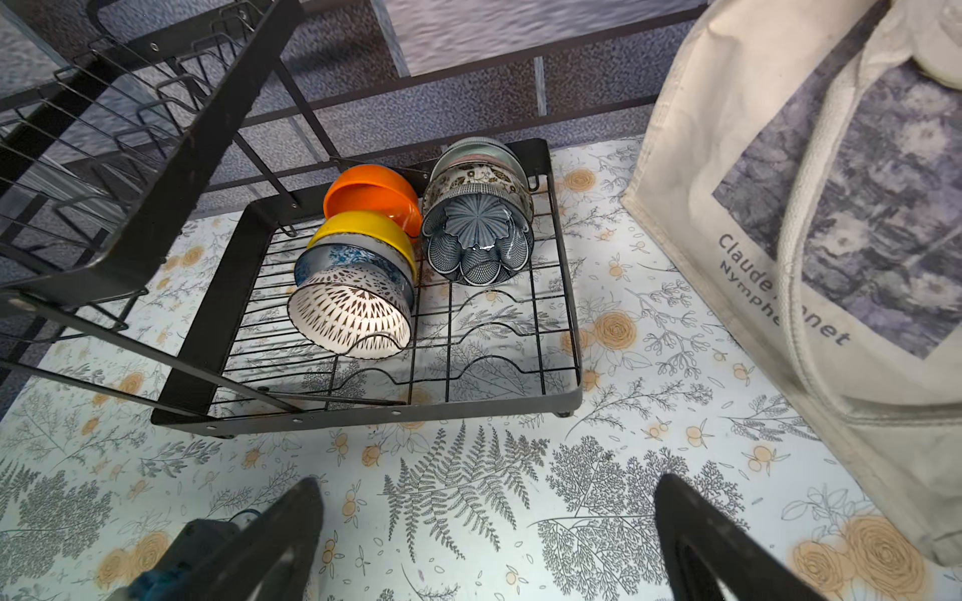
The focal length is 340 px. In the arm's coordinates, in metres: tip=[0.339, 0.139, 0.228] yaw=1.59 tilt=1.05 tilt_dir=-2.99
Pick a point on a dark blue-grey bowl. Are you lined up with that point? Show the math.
Dark blue-grey bowl: at (477, 239)
Going straight down, the gripper lands at: (548, 520)
Offset right in the image ~ -0.055 m
Offset up in the image ~ 0.260 m
Image right, in the arm's axes = (cos(yaw), sin(yaw)) = (cos(1.59), sin(1.59)) = (-0.019, 1.000)
Image up, in the arm's axes = (-sin(yaw), cos(yaw)) = (-1.000, -0.019)
Move = offset right * image right + offset up * image up = -0.055 * (-0.019, 1.000) + 0.260 * (-1.000, -0.019) = (-0.259, -0.060) m
Target = tip + move = (0.339, 0.139) + (-0.259, -0.060) = (0.080, 0.079) m
Distance to move = sqrt((-0.259)**2 + (-0.060)**2) = 0.266 m
Lined up (within 0.02 m)? 0.266 >= 0.02, so no
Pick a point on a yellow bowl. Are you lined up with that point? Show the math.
Yellow bowl: at (365, 229)
Going straight down, the gripper lands at: (548, 520)
Offset right in the image ~ -0.146 m
Offset up in the image ~ 0.222 m
Image right, in the arm's axes = (cos(yaw), sin(yaw)) = (cos(1.59), sin(1.59)) = (-0.019, 1.000)
Image up, in the arm's axes = (-sin(yaw), cos(yaw)) = (-1.000, -0.019)
Move = offset right * image right + offset up * image up = -0.146 * (-0.019, 1.000) + 0.222 * (-1.000, -0.019) = (-0.219, -0.150) m
Target = tip + move = (0.339, 0.139) + (-0.219, -0.150) = (0.120, -0.011) m
Distance to move = sqrt((-0.219)**2 + (-0.150)**2) = 0.265 m
Lined up (within 0.02 m)? 0.265 >= 0.02, so no
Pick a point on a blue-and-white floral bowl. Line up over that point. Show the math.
Blue-and-white floral bowl: at (343, 259)
Going straight down, the gripper lands at: (548, 520)
Offset right in the image ~ -0.157 m
Offset up in the image ~ 0.185 m
Image right, in the arm's axes = (cos(yaw), sin(yaw)) = (cos(1.59), sin(1.59)) = (-0.019, 1.000)
Image up, in the arm's axes = (-sin(yaw), cos(yaw)) = (-1.000, -0.019)
Move = offset right * image right + offset up * image up = -0.157 * (-0.019, 1.000) + 0.185 * (-1.000, -0.019) = (-0.182, -0.161) m
Target = tip + move = (0.339, 0.139) + (-0.182, -0.161) = (0.157, -0.022) m
Distance to move = sqrt((-0.182)**2 + (-0.161)**2) = 0.243 m
Already lined up (within 0.02 m)? 0.243 >= 0.02, so no
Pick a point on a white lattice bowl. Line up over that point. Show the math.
White lattice bowl: at (348, 317)
Going straight down, the gripper lands at: (548, 520)
Offset right in the image ~ -0.200 m
Offset up in the image ~ 0.179 m
Image right, in the arm's axes = (cos(yaw), sin(yaw)) = (cos(1.59), sin(1.59)) = (-0.019, 1.000)
Image up, in the arm's axes = (-sin(yaw), cos(yaw)) = (-1.000, -0.019)
Move = offset right * image right + offset up * image up = -0.200 * (-0.019, 1.000) + 0.179 * (-1.000, -0.019) = (-0.175, -0.203) m
Target = tip + move = (0.339, 0.139) + (-0.175, -0.203) = (0.164, -0.064) m
Distance to move = sqrt((-0.175)**2 + (-0.203)**2) = 0.268 m
Already lined up (within 0.02 m)? 0.268 >= 0.02, so no
